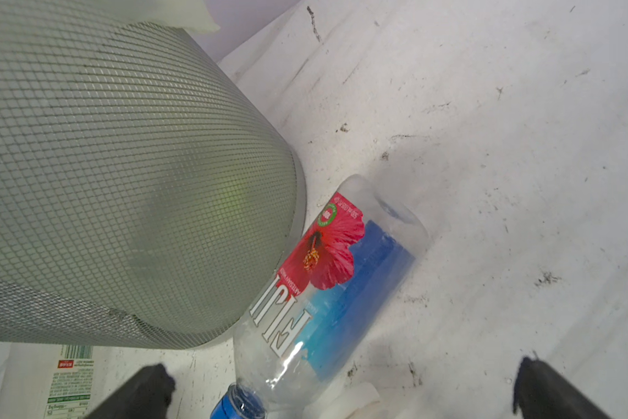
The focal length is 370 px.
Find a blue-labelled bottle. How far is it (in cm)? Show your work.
Pixel: (302, 328)
Edges: (263, 290), (351, 354)
Size in the image = √((351 - 263)² + (354 - 290)²) = 109 px
Actual size ≈ 6.7 cm
Depth = focal length × actual size / size in the image = 370 × 6.7 / 109 = 22.7 cm
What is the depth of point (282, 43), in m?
0.46
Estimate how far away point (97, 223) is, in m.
0.19
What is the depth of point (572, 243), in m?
0.22
